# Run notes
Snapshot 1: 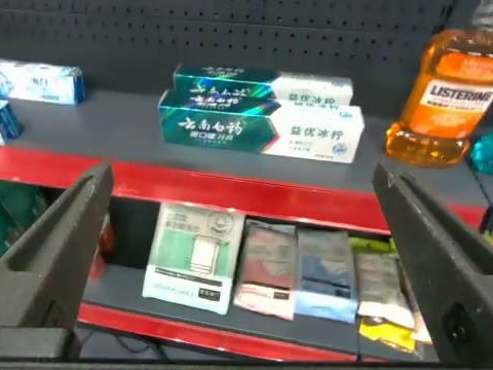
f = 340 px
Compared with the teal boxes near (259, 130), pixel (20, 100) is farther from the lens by 4 in.
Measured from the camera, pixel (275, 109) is 14 in away.
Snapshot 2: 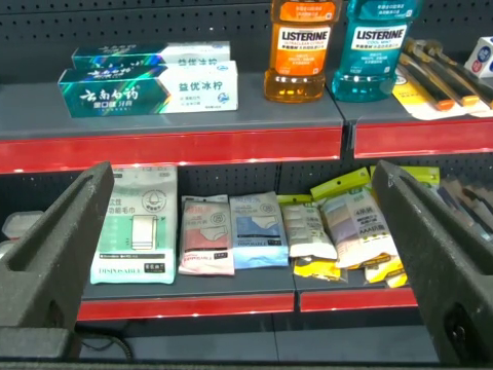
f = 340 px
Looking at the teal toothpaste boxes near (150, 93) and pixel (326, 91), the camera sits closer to the teal toothpaste boxes near (150, 93).
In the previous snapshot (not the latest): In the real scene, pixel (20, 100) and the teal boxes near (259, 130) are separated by 13 in, point to point.
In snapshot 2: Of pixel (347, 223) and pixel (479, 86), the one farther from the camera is pixel (347, 223).
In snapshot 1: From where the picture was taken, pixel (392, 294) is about 27 in away.
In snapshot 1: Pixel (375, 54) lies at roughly 22 in from the camera.
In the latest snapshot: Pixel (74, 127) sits 15 in from the camera.
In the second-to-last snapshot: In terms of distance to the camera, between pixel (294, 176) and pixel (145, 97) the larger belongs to pixel (145, 97).
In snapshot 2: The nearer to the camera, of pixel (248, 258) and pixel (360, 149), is pixel (360, 149).
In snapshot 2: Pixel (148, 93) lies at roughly 15 in from the camera.
